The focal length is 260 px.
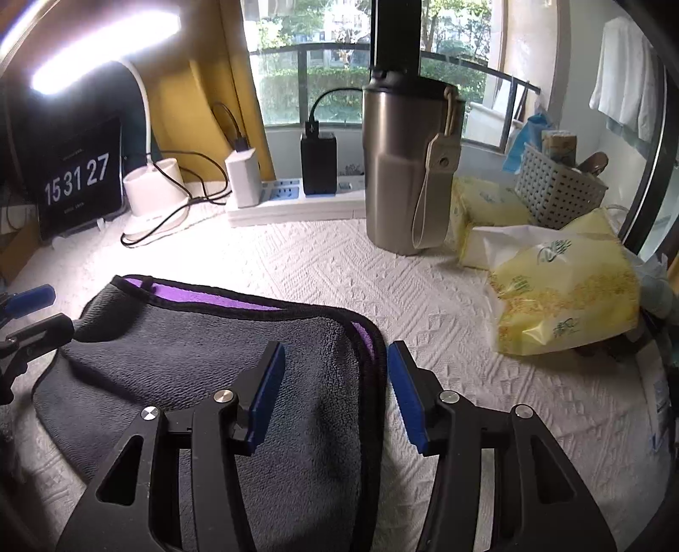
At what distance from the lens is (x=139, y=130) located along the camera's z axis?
28.8cm

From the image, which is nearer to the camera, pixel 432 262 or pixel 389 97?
pixel 389 97

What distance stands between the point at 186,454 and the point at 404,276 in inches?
8.54

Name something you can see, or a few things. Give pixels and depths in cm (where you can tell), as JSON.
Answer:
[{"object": "tablecloth", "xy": [467, 382], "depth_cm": 15.2}, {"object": "yellow packet", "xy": [565, 293]}]

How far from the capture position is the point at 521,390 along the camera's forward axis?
14.1cm

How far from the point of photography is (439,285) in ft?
0.72

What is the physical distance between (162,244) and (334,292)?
0.22 metres

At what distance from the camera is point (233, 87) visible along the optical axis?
0.792 feet

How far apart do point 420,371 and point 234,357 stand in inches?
4.58

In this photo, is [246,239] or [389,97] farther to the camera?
[246,239]

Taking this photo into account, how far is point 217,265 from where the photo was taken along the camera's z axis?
0.782ft

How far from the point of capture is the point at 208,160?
0.30 m

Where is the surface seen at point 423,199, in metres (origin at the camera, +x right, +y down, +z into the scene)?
(0.071, -0.064, 0.197)

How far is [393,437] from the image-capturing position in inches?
5.15

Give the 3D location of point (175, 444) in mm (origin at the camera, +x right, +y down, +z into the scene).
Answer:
(-52, 54, 61)

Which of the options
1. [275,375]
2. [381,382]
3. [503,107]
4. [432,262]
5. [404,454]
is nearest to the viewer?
[275,375]

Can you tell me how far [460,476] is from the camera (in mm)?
44

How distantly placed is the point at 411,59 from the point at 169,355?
18.08 inches
